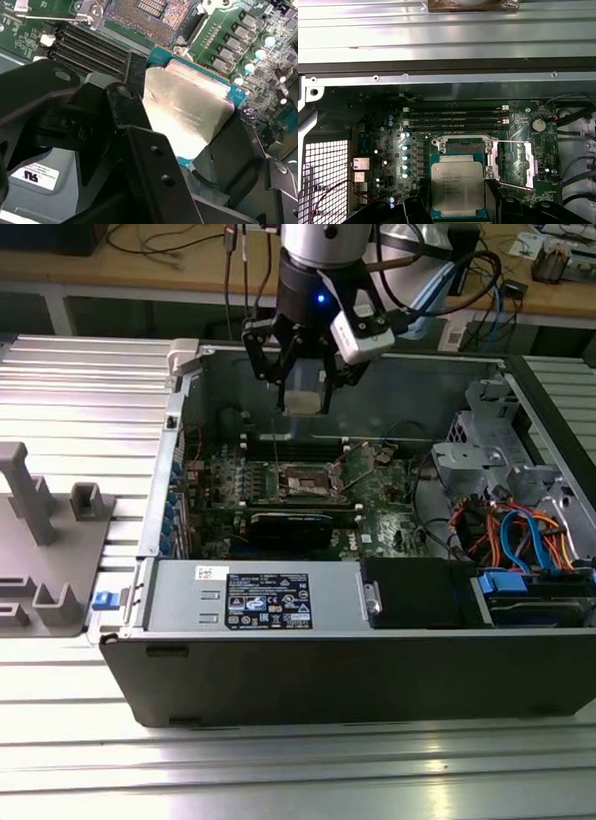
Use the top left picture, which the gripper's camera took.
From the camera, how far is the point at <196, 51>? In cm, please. Seen from the camera, the point at <196, 51> lies at a depth of 27.7 cm.
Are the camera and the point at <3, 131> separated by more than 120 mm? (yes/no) No
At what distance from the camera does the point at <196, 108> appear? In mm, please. The point at <196, 108> appears at a camera distance of 149 mm.
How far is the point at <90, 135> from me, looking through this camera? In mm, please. From where the picture was taken, the point at <90, 135> is about 110 mm away.
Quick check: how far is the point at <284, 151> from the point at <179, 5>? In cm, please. The actual distance between the point at <284, 151> and the point at <179, 5> is close to 15.6 cm.
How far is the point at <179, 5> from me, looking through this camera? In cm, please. In camera coordinates, the point at <179, 5> has a depth of 25.4 cm.
